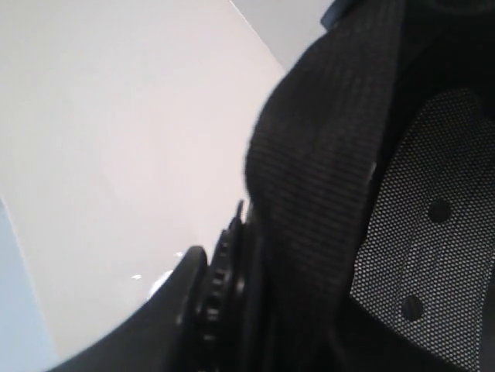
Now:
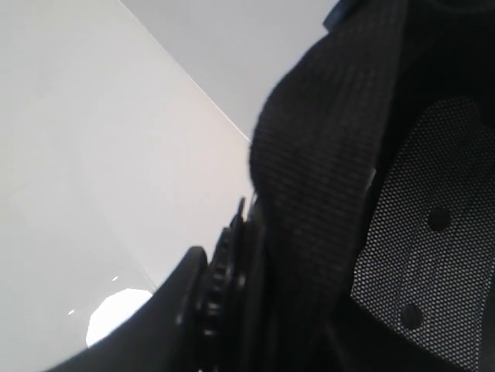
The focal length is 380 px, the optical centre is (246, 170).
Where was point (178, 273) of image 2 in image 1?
on the gripper
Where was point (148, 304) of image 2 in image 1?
on the gripper
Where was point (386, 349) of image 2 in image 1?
on the gripper
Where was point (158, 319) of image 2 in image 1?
on the gripper
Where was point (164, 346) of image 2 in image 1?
on the gripper
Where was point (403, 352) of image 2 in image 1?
on the gripper
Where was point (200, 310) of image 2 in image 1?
on the gripper
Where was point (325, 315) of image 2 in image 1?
on the gripper
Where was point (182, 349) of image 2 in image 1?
on the gripper
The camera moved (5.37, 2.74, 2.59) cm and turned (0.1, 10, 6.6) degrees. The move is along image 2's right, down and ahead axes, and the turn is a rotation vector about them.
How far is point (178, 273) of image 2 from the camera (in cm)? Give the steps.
In image 1: it moves with the camera, so can't triangulate
Depth by eye ≈ 9.6 cm
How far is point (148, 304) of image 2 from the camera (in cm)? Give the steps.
In image 1: it moves with the camera, so can't triangulate
Depth by eye ≈ 8.3 cm
